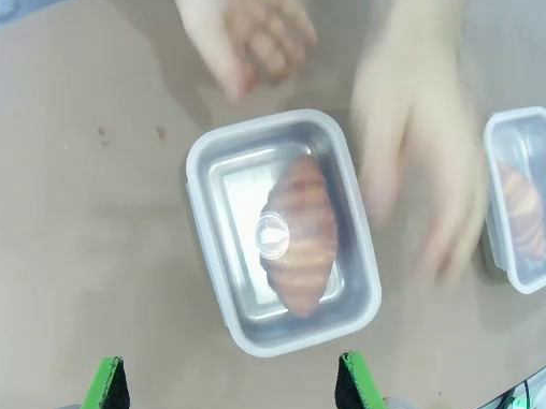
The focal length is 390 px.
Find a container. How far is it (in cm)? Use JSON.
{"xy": [236, 161], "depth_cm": 35.6}
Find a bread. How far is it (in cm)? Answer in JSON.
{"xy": [299, 198], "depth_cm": 32.7}
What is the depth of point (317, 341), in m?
0.326
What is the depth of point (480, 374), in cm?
38.8
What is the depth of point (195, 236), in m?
0.363
